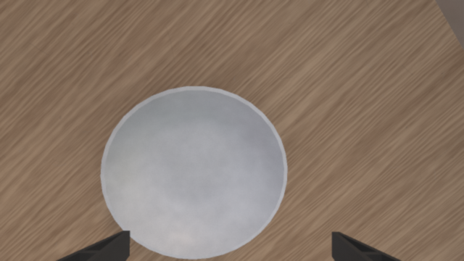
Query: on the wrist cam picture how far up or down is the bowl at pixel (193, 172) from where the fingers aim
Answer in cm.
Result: up: 1.7 centimeters
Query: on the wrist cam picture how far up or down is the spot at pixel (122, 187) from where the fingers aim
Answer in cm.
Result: up: 0.8 centimeters
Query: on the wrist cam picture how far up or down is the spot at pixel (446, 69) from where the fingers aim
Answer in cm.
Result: up: 11.8 centimeters
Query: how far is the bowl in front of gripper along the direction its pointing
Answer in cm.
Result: 11.4 centimeters
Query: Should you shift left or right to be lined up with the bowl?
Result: left
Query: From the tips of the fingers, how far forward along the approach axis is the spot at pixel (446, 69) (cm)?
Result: 12.3 centimeters
